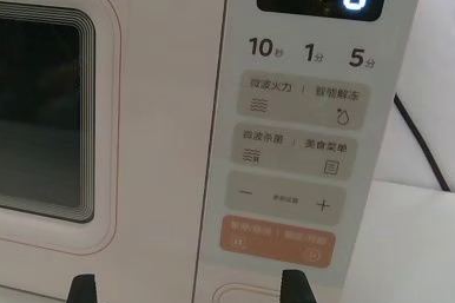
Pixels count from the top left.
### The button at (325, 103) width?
The real-world width of the button at (325, 103) is close to 2.2 centimeters.

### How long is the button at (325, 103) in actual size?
The object referred to as the button at (325, 103) is roughly 5.8 centimeters long.

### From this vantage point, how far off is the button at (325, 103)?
Relative to the camera, the button at (325, 103) sits at a depth of 21.4 centimeters.

